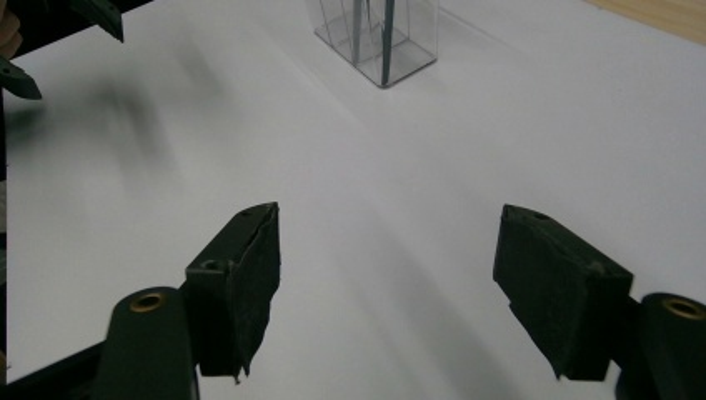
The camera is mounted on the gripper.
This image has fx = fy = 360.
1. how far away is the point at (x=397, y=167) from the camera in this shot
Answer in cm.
24.8
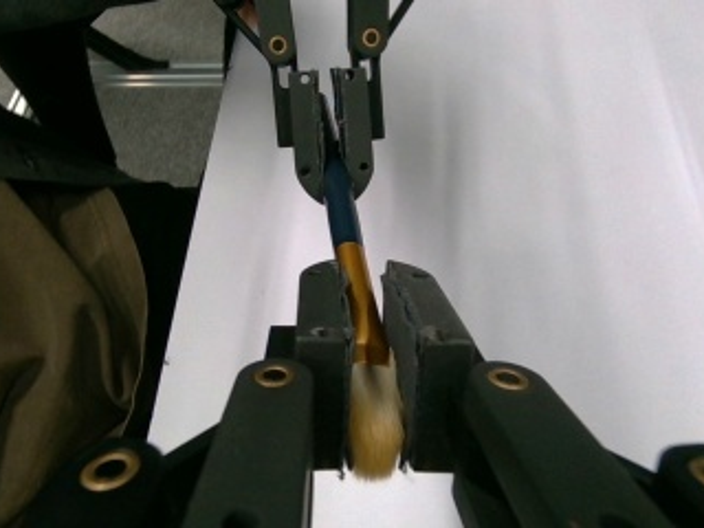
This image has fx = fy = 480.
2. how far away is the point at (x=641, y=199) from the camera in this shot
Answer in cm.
26.3
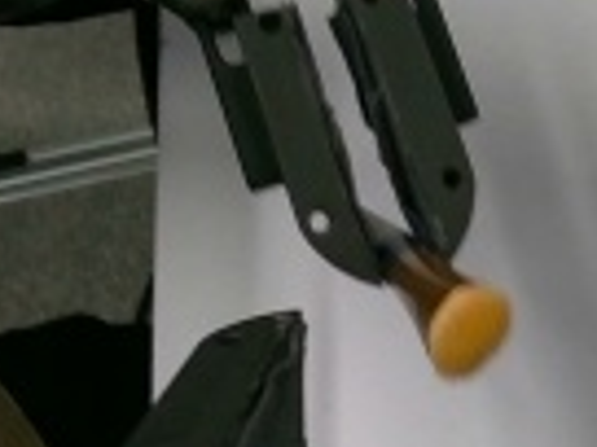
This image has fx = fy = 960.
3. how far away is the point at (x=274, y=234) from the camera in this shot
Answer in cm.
28.5
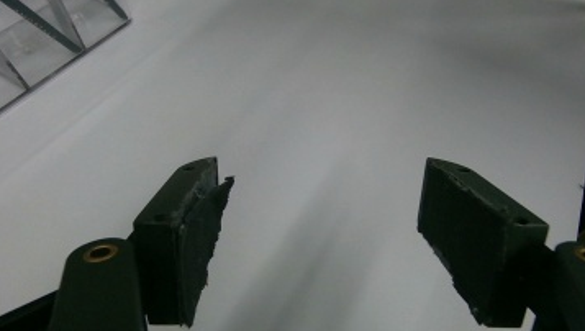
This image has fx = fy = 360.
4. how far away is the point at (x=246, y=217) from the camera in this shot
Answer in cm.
18.4
